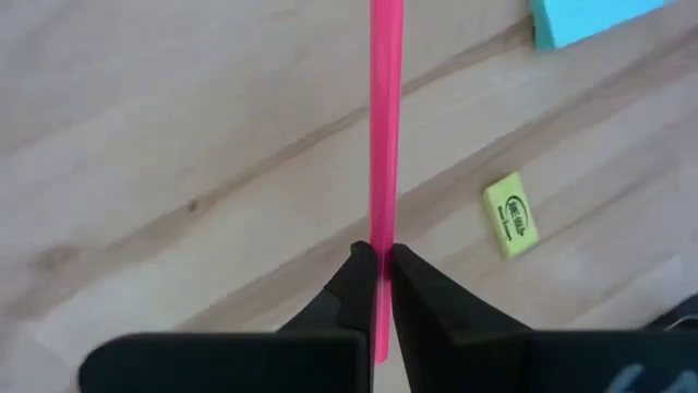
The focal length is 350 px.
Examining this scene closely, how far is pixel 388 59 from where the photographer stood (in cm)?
8.0

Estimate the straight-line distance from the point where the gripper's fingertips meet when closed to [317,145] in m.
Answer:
0.07

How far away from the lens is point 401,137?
0.543ft

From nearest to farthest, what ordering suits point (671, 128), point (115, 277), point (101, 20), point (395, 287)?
1. point (395, 287)
2. point (101, 20)
3. point (115, 277)
4. point (671, 128)

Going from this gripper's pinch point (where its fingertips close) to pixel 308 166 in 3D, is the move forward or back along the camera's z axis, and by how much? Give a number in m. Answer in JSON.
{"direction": "forward", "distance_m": 0.049}

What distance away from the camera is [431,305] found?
0.222 feet

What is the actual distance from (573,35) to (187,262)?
0.20 m

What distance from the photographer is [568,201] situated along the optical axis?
20.1 centimetres

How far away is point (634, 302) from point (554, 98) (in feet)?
0.54

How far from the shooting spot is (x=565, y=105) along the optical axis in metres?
0.18

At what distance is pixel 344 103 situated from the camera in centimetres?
15.5

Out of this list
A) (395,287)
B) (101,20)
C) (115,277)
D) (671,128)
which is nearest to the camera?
(395,287)

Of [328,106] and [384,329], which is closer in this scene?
[384,329]

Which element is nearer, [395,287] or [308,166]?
[395,287]

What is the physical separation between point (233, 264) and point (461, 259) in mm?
119

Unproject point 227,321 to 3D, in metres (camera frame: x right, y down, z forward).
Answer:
(-0.060, 0.059, 0.170)

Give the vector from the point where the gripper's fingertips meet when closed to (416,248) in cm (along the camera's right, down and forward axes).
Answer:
(2.3, 0.6, 7.5)

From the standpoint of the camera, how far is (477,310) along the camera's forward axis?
0.07 metres

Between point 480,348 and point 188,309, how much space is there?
0.15 meters

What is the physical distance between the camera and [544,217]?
20.0 centimetres

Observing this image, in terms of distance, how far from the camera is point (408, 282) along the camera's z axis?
0.263ft

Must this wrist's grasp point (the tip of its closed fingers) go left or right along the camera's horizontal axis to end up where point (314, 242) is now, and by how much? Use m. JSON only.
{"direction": "left", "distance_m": 0.028}

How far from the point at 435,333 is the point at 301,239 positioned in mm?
111

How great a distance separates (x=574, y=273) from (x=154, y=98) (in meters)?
0.25

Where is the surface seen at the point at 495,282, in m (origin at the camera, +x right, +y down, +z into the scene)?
(0.083, 0.048, 0.204)

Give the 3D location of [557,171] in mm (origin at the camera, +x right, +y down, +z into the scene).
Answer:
(114, -15, 193)
